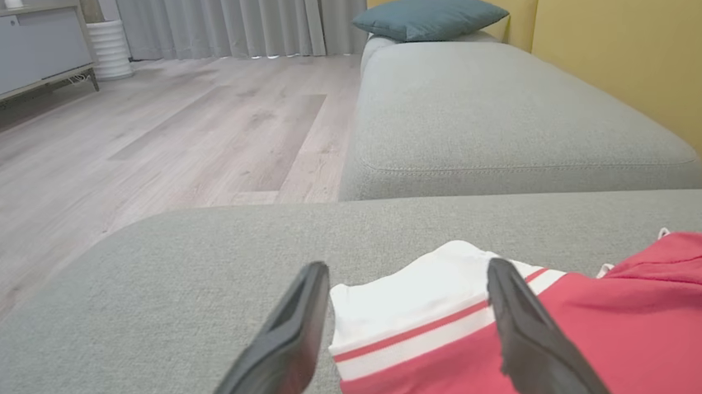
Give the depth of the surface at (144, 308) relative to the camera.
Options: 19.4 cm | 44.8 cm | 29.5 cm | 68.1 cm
29.5 cm

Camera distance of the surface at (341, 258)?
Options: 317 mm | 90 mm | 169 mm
317 mm

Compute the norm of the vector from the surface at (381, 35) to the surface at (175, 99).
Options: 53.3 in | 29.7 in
53.3 in

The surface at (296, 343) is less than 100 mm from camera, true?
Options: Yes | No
Yes

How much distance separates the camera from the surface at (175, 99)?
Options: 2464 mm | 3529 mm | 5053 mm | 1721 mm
2464 mm

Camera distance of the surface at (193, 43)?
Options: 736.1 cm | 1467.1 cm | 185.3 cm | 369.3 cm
369.3 cm

